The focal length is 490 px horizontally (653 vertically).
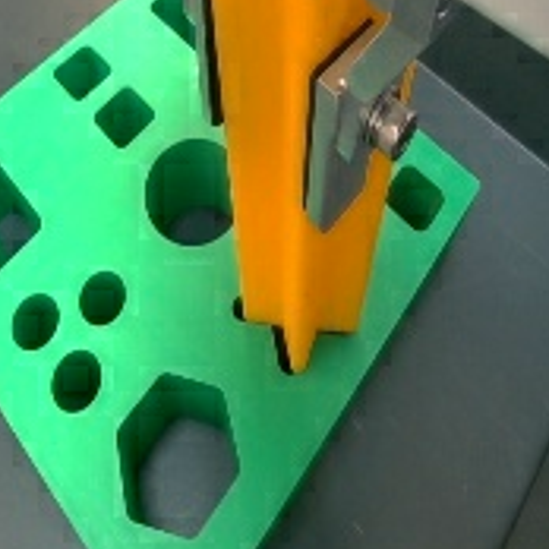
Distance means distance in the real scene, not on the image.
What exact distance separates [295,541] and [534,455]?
0.134m

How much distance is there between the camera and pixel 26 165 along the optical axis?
258 millimetres

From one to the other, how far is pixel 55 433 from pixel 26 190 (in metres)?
0.101

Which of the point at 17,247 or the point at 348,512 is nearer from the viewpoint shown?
the point at 348,512

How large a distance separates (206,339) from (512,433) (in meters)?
0.172

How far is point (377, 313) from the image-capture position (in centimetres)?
23.9

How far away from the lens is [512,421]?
27.6 cm

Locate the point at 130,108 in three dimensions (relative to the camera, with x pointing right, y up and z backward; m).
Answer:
(-0.087, 0.076, -0.292)

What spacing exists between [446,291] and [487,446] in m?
0.070

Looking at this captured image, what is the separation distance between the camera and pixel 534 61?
31.7 cm

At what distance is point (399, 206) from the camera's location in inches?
11.66

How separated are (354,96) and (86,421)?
0.161m

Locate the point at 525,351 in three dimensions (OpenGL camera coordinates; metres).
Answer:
(0.145, -0.033, -0.291)

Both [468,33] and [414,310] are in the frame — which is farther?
[468,33]

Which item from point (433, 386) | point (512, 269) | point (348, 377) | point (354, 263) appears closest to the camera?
point (354, 263)

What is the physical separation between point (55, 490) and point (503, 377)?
0.236m

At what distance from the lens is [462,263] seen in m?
0.310

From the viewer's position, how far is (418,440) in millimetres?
270

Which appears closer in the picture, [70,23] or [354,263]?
[354,263]

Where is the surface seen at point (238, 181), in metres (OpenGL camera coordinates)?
(-0.012, 0.024, -0.166)

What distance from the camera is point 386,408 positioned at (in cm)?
27.5

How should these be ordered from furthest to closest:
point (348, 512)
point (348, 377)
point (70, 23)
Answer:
point (70, 23)
point (348, 512)
point (348, 377)

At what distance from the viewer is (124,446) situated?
0.222 metres
